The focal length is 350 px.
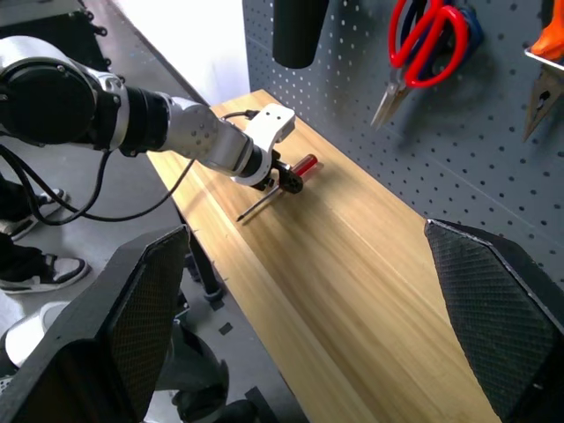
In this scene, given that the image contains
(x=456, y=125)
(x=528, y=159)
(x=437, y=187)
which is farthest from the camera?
(x=437, y=187)

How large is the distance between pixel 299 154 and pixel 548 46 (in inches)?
15.71

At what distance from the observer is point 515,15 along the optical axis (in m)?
0.309

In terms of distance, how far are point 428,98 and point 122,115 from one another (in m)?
0.346

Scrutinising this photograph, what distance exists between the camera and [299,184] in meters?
0.537

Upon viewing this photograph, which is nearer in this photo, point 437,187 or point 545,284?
point 545,284

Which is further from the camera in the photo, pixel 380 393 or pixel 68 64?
pixel 380 393

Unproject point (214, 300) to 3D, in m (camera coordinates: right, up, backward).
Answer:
(-0.213, -0.303, -1.147)

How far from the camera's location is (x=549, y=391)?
0.063m

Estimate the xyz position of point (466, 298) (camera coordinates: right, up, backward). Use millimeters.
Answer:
(45, -21, -83)

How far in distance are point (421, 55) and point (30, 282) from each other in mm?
1356

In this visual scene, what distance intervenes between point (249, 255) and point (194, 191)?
0.164 m

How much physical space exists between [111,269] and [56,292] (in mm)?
1385

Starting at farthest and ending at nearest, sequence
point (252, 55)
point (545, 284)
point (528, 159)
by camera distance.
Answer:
point (252, 55)
point (528, 159)
point (545, 284)

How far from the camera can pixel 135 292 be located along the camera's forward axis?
0.068m

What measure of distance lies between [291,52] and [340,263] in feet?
0.959

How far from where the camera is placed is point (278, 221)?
1.724 feet

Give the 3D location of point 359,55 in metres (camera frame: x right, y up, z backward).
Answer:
(0.114, 0.216, -0.485)

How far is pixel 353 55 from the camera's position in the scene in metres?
0.494

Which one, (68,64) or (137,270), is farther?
(68,64)

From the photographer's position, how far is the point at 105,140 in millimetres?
292

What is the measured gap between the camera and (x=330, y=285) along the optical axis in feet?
1.471

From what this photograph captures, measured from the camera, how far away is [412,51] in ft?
1.179
